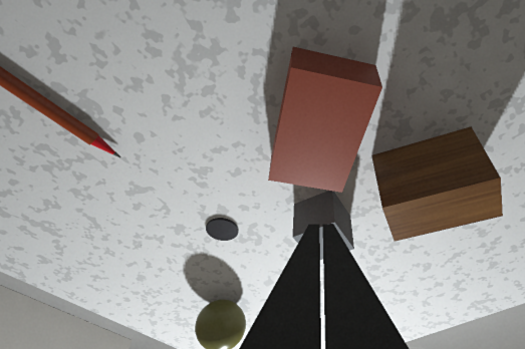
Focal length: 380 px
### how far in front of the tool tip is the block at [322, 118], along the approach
2.6 inches

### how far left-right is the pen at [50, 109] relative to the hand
5.2 inches left

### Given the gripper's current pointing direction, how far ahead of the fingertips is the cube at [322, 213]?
2.8 inches

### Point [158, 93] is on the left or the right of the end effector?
Left

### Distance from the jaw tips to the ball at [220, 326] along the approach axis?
2.3 inches

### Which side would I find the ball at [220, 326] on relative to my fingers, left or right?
Left

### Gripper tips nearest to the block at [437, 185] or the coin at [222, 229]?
The block

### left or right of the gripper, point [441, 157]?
Right

